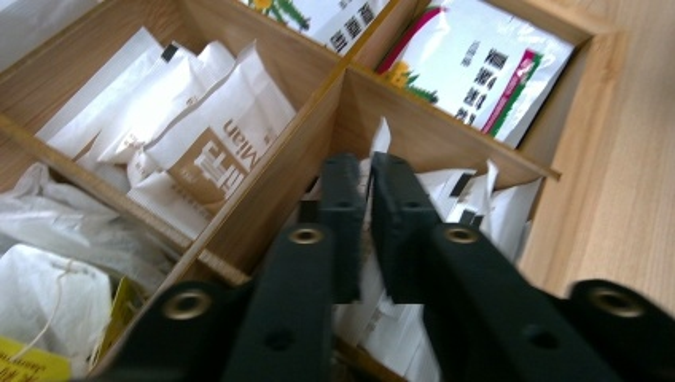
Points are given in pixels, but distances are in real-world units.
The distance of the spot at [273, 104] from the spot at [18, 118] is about 7 cm.
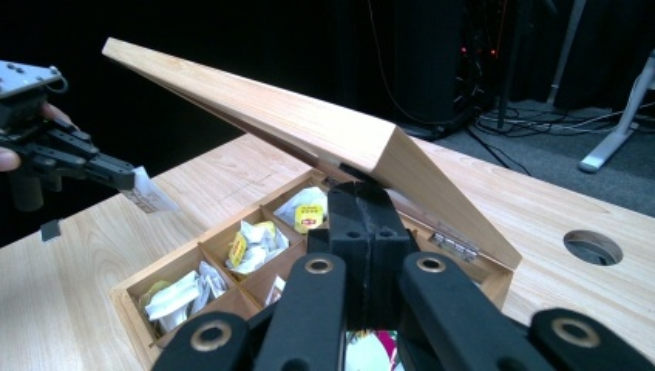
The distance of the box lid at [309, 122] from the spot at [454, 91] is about 184 cm.
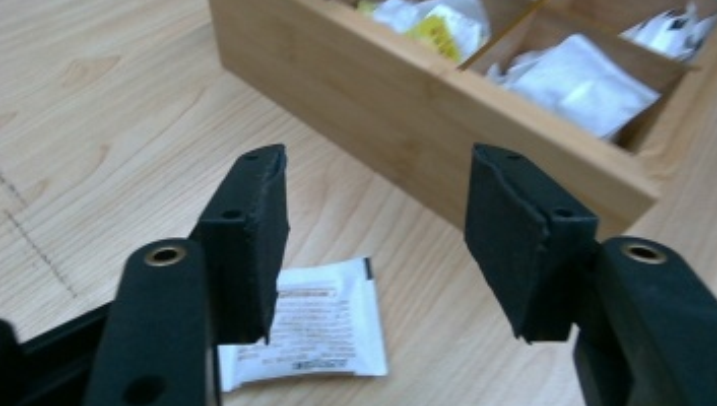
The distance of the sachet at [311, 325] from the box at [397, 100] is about 10 cm.
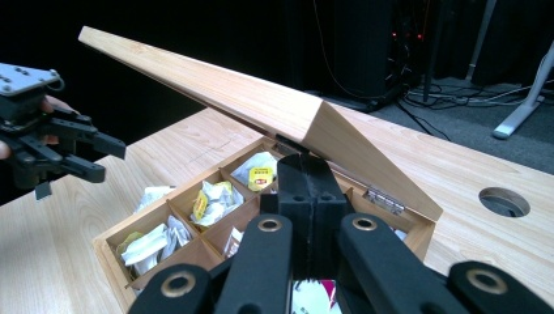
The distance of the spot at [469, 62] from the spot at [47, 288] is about 245 cm.
